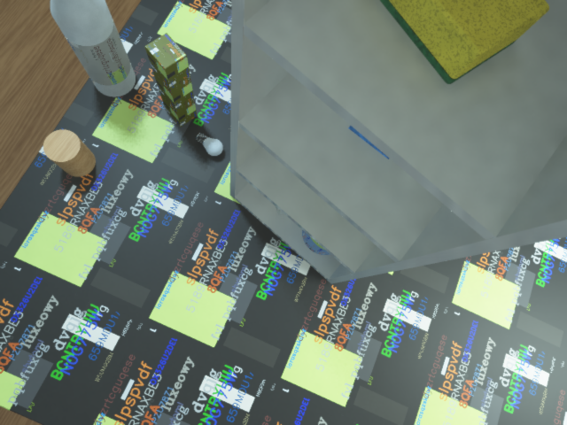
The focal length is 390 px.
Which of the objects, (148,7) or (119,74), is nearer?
(119,74)

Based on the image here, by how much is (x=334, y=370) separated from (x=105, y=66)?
0.640m

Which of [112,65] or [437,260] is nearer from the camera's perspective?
[437,260]

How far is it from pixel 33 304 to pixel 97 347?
0.127m

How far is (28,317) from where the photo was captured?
24.93 inches

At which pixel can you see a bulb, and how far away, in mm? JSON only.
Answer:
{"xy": [210, 144], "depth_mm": 709}

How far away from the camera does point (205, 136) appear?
2.364ft

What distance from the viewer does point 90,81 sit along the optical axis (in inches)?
29.01

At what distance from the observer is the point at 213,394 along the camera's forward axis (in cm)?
64.4

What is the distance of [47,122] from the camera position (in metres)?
1.397

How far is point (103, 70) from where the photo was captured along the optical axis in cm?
65.4

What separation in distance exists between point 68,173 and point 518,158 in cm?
67.2

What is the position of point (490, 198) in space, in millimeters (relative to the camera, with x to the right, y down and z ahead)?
(141, -9, 267)

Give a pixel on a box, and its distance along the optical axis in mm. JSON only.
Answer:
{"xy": [172, 78], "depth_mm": 589}

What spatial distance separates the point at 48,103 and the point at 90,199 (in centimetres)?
96.0

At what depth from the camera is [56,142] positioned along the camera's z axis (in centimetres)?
62.8

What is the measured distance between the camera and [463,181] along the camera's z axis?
26.7 cm

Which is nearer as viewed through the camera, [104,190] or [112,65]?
[112,65]

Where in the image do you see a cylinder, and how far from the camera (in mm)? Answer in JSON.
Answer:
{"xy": [69, 152], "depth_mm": 627}

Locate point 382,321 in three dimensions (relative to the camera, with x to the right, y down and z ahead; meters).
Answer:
(0.178, 0.197, 0.708)
